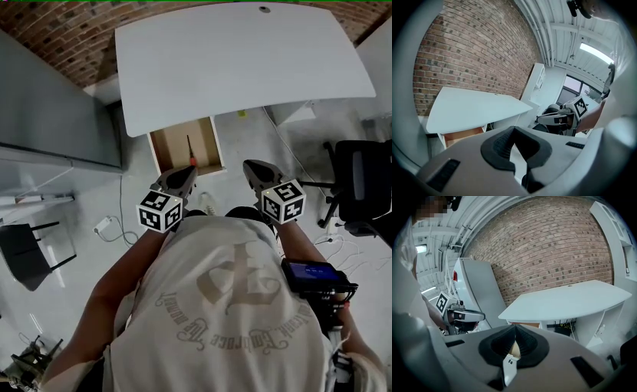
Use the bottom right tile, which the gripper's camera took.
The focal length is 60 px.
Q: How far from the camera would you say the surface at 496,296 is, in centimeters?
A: around 99.3 cm
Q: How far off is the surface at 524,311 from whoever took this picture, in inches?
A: around 17.9 in
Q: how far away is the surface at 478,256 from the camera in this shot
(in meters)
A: around 1.100 m
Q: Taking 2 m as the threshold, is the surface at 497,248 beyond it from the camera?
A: no
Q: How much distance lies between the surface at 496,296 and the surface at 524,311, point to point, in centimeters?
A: around 67.9 cm
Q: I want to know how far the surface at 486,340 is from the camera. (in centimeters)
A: around 5.0 cm
